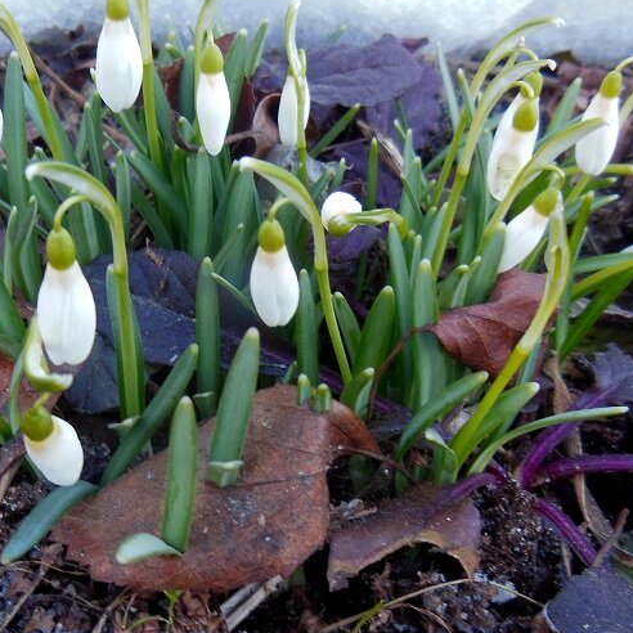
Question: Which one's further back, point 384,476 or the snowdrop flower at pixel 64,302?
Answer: point 384,476

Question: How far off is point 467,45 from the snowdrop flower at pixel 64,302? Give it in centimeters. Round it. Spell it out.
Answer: thirty-three centimetres

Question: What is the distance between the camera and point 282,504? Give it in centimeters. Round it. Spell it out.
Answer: thirty-three centimetres

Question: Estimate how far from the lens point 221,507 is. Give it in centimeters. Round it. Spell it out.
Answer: thirty-three centimetres

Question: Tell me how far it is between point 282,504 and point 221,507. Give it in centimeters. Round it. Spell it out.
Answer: two centimetres

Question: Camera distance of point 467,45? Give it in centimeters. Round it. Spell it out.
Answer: fifty-six centimetres

